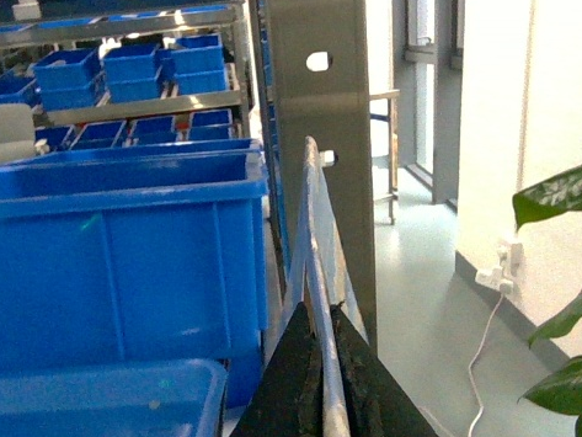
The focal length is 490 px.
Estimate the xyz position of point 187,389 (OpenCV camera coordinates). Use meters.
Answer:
(-0.090, 0.149, 0.430)

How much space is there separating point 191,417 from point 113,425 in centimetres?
6.4

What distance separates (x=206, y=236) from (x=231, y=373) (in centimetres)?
13.7

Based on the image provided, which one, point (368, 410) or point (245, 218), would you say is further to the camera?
point (245, 218)

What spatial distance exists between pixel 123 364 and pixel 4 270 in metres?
0.135

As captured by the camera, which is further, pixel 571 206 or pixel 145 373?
pixel 571 206

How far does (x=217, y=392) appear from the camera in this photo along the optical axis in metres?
0.394

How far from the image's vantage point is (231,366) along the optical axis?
0.472 metres

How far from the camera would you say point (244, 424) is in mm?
68

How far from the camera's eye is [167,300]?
0.447 m

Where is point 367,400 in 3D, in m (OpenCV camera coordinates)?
(0.011, 0.027, 0.073)

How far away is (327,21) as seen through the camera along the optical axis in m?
0.252

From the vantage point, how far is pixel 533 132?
146.4 cm

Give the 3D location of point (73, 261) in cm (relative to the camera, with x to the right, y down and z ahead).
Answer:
(-19.2, 3.8, 42.9)

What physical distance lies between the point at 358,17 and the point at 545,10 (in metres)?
1.317

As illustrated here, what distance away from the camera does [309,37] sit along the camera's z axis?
249mm

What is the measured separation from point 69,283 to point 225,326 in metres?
0.145

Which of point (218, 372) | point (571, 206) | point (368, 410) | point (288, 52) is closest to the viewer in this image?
point (368, 410)

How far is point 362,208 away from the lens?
26.3 centimetres

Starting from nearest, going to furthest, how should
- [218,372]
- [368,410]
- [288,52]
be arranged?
[368,410]
[288,52]
[218,372]

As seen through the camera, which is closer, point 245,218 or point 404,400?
point 404,400

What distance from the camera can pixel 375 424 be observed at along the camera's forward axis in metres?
0.069

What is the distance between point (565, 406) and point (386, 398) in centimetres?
108.0
